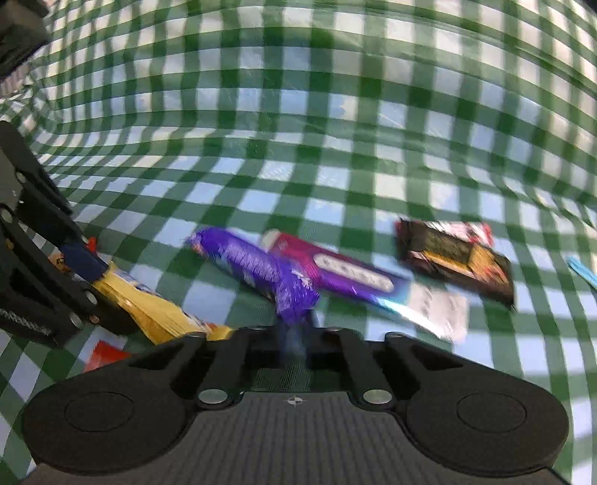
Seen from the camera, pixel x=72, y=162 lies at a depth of 0.337 m.
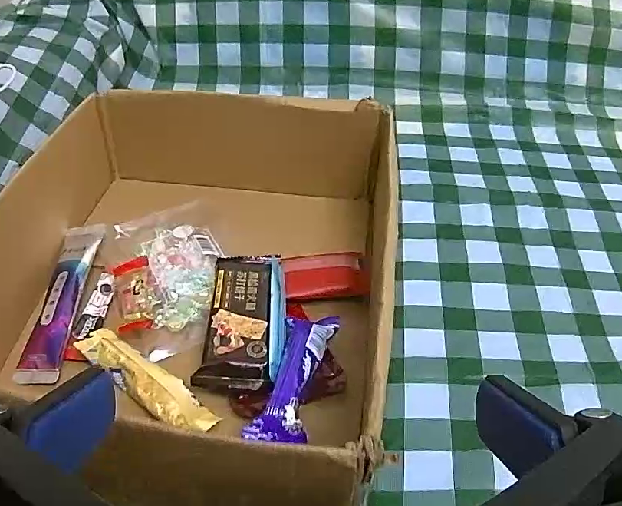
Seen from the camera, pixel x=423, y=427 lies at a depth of 0.375 m.
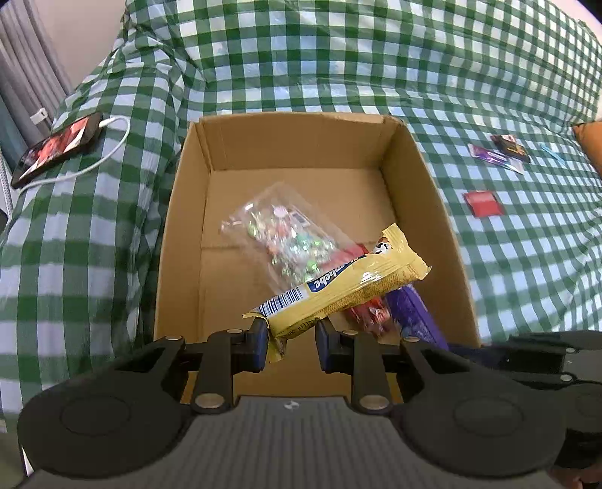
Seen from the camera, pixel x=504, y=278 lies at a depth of 0.349 m.
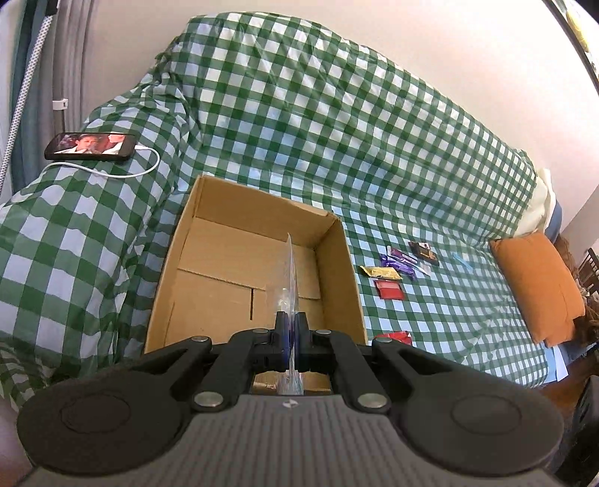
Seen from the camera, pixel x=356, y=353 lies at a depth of 0.085 m.
